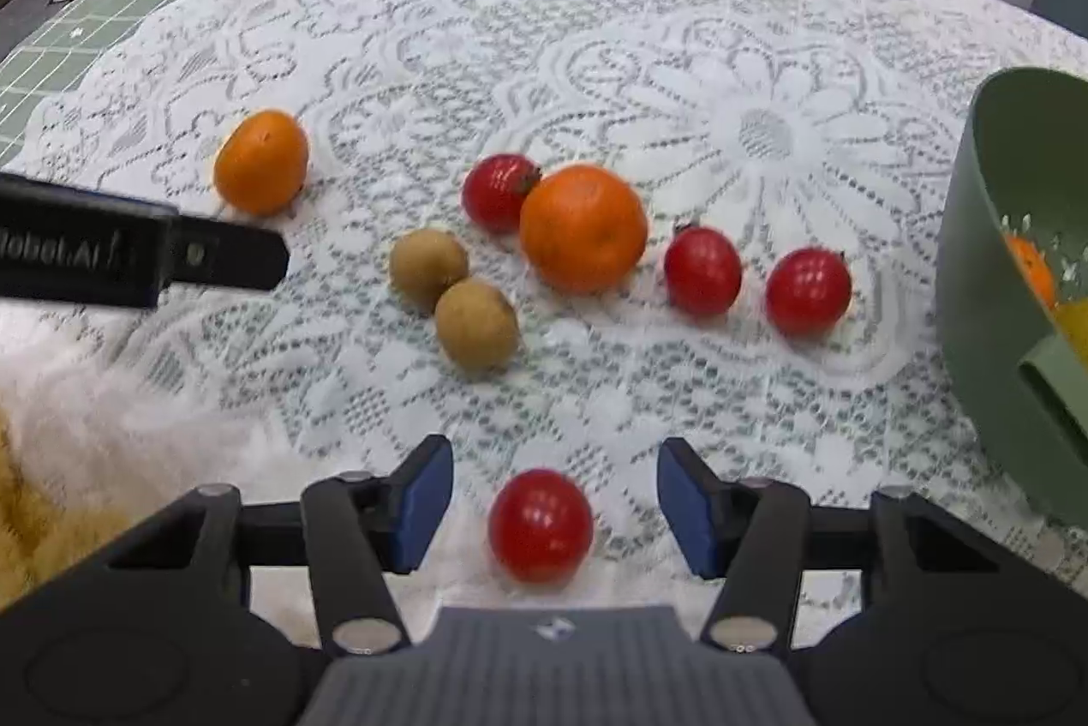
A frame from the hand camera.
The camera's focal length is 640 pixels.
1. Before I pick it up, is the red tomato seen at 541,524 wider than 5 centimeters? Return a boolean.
false
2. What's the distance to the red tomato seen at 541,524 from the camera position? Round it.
Seen from the camera, the red tomato seen at 541,524 lies at a depth of 16 centimeters.
